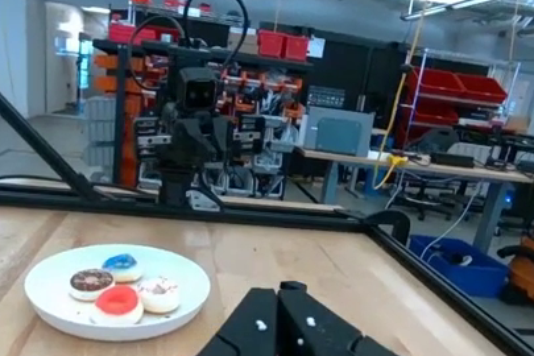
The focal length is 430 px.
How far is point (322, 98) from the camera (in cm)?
355.6
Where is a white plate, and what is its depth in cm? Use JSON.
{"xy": [65, 313], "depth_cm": 41.4}
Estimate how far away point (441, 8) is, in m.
4.719
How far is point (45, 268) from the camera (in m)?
0.476
